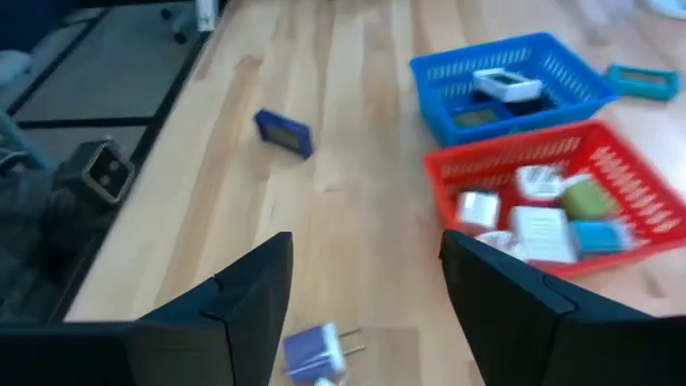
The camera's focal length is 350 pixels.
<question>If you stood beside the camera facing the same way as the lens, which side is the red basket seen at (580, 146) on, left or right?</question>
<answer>Right.</answer>
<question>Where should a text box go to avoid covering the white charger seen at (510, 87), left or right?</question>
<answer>Left.</answer>
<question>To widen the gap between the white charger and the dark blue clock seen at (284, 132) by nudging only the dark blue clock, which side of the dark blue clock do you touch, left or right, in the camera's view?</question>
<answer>Right.</answer>
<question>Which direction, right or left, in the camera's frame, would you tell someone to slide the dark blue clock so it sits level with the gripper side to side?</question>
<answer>Right.</answer>
